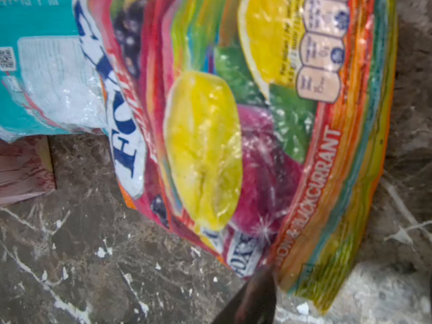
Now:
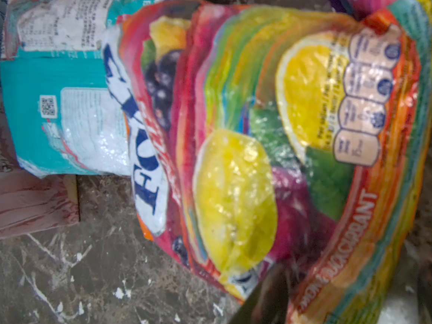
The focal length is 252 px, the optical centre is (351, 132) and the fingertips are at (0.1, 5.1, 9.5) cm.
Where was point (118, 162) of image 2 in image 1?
[84, 112]
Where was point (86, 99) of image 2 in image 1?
[44, 48]
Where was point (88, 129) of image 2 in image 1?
[50, 79]
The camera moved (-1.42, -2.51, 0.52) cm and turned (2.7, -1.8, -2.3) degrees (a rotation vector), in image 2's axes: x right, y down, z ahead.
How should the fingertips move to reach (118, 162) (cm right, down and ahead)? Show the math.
In image 1: (84, 112)
Lens distortion: small, but non-square pixels can throw off triangulation
Estimated depth ≈ 14.2 cm
Right of the camera ≈ -13.2 cm
Down from the camera ≈ 1.5 cm
From the fingertips = (right, down, depth) - fingertips = (-13.2, 1.5, 14.2) - (0.1, 5.1, 9.5) = (-13.3, -3.6, 4.7) cm
If I closed now, would that point be between the fingertips? no
